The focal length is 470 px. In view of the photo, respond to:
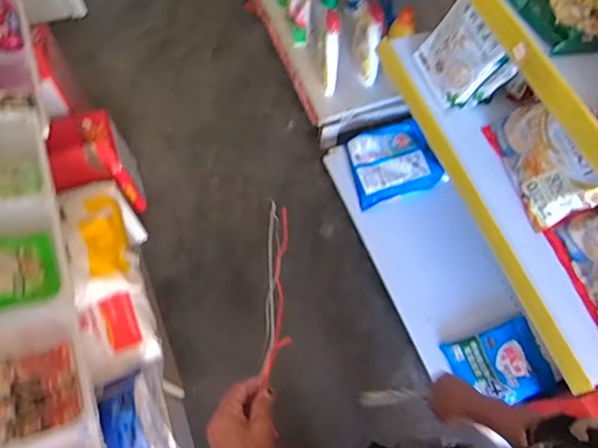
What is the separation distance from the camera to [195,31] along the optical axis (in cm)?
200.1

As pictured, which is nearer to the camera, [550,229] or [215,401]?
[550,229]

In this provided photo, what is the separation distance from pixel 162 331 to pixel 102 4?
1322 millimetres

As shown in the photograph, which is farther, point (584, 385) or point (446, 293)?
point (446, 293)

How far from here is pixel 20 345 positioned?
82.0cm

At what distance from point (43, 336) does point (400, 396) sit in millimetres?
638

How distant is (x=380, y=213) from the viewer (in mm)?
1453

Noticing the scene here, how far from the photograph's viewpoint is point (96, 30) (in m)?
1.872

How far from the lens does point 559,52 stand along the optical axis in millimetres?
742

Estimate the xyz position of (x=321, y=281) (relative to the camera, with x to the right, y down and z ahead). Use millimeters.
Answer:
(68, 177, 1464)

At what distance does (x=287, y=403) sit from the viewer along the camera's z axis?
1313mm

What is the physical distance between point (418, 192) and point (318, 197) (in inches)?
13.72

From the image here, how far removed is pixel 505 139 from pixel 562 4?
37.2 cm

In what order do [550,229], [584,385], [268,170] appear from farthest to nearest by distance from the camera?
[268,170]
[550,229]
[584,385]

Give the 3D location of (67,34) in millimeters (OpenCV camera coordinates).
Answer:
(-892, -731, 1827)

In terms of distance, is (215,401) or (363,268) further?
(363,268)

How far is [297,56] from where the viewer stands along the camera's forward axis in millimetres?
1592

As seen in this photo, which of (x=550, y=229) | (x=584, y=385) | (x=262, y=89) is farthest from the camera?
(x=262, y=89)

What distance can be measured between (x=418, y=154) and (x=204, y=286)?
78.6 cm

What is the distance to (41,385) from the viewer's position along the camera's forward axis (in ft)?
2.469

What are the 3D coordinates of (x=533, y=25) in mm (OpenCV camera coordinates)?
(384, -326, 776)

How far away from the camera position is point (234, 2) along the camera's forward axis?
79.44 inches

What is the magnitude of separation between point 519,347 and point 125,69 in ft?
5.733
